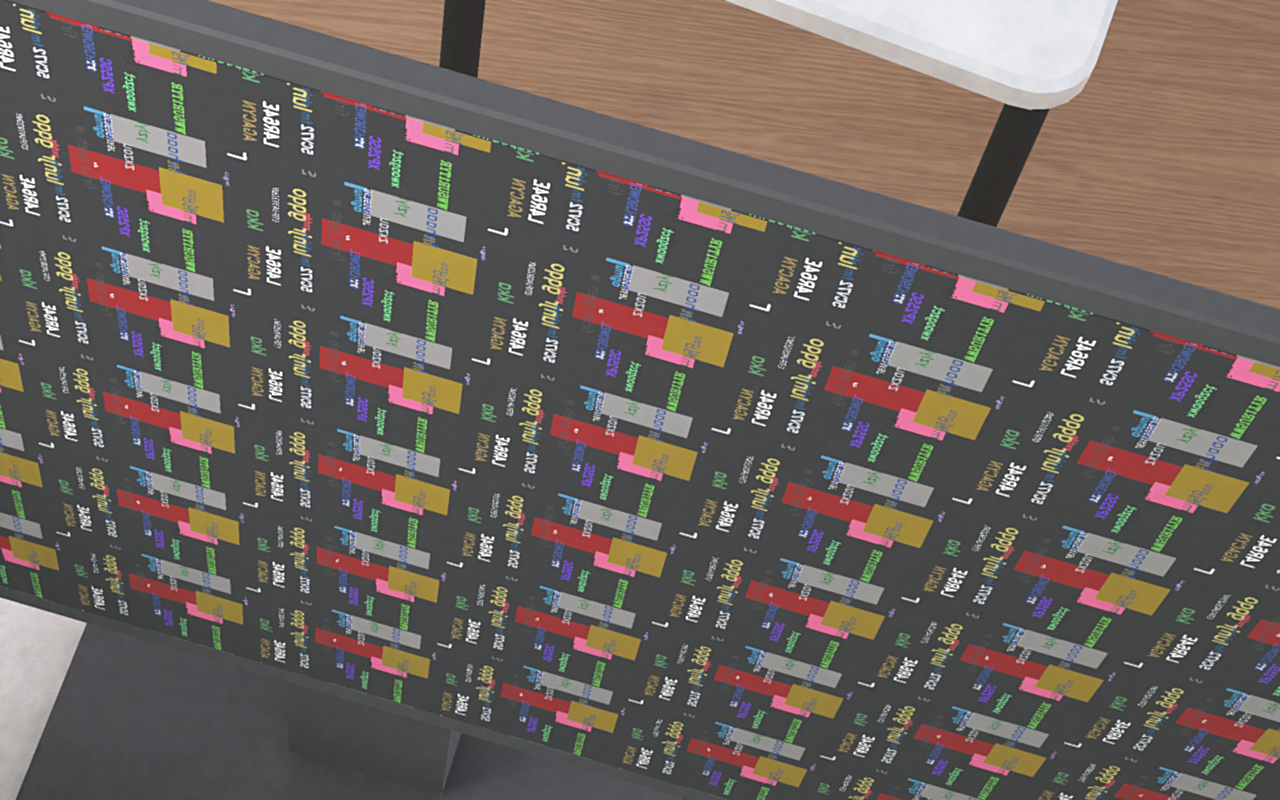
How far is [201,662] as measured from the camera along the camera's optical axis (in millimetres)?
913

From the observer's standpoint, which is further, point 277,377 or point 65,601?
point 65,601

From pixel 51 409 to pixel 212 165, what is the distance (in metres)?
0.152

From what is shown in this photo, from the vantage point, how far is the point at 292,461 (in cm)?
67.8

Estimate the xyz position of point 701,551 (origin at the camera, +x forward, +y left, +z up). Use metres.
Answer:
(0.661, -0.016, -0.038)

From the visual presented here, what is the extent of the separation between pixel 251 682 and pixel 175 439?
0.244 meters

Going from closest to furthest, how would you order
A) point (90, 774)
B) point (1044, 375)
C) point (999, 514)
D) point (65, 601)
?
1. point (1044, 375)
2. point (999, 514)
3. point (65, 601)
4. point (90, 774)

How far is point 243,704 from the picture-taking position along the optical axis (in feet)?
2.978

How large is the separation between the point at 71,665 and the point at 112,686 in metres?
0.017

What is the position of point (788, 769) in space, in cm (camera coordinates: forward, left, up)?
(77.1, -4.4, -10.9)

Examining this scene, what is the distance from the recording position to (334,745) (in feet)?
2.903

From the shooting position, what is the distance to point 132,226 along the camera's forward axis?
593 mm

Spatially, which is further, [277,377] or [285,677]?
[285,677]

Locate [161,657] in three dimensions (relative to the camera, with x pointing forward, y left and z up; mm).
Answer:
(912, 167, -90)

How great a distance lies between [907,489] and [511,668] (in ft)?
0.632

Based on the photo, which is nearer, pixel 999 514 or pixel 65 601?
pixel 999 514

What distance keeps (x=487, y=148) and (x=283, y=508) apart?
0.205 m

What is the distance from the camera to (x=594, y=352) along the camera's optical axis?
588 millimetres

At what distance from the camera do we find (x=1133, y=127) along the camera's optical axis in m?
2.181

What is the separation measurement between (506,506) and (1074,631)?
146mm

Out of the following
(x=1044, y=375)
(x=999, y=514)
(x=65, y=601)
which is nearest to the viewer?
(x=1044, y=375)

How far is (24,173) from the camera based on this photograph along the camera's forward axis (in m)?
0.585

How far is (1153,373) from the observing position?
21.07 inches
